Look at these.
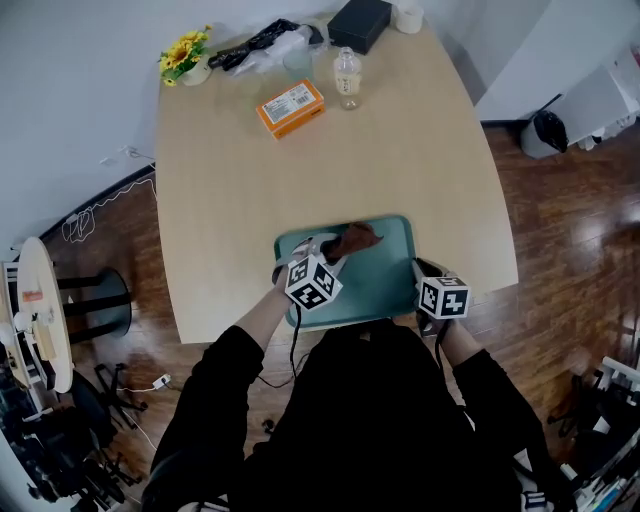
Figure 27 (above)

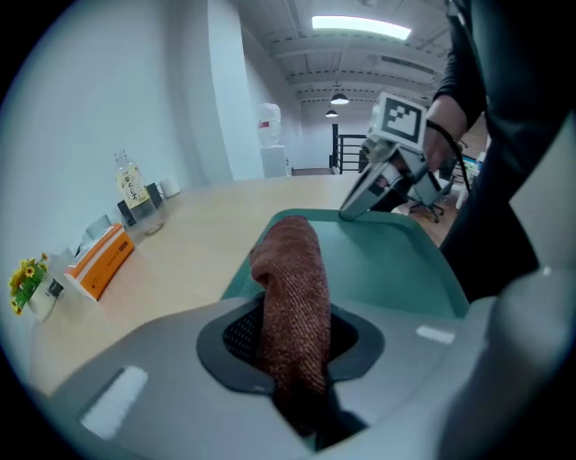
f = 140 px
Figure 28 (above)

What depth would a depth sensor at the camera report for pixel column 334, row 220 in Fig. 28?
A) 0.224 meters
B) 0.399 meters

A

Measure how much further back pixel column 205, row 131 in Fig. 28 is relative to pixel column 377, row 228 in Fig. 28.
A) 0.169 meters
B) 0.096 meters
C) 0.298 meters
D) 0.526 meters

D

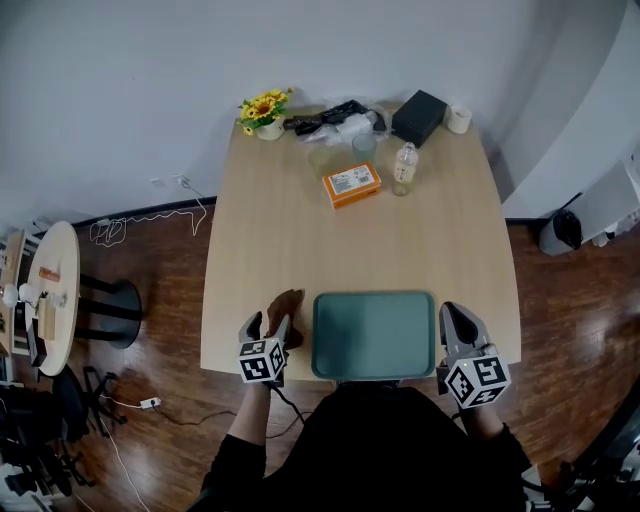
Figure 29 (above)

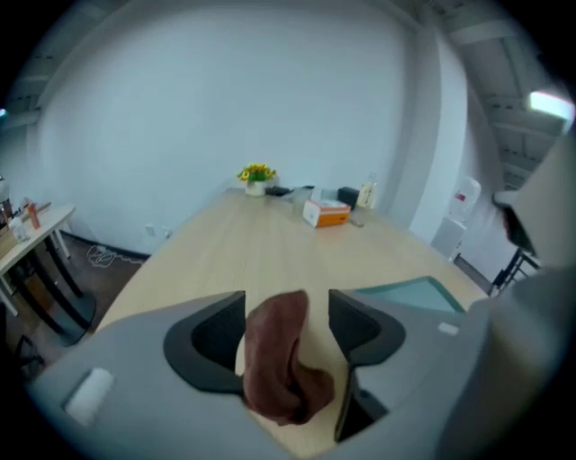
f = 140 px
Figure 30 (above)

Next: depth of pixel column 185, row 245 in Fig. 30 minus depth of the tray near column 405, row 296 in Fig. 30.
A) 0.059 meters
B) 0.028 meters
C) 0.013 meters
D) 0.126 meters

A

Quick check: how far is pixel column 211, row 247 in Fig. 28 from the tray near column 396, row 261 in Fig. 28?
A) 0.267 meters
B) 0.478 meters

A

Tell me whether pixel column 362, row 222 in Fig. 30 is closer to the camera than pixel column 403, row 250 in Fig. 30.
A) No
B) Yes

A

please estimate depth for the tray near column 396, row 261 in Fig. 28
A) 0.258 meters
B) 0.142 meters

B

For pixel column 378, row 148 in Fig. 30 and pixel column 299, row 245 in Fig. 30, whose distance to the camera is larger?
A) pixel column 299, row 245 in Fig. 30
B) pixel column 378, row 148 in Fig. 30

B

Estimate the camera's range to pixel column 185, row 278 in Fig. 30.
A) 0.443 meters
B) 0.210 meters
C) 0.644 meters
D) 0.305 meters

B

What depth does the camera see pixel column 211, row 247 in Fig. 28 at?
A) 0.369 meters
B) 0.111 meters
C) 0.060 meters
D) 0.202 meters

D

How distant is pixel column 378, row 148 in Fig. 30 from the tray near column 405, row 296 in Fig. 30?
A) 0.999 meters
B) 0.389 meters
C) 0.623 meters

A

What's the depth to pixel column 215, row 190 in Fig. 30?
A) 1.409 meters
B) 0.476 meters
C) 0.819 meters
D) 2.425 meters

C

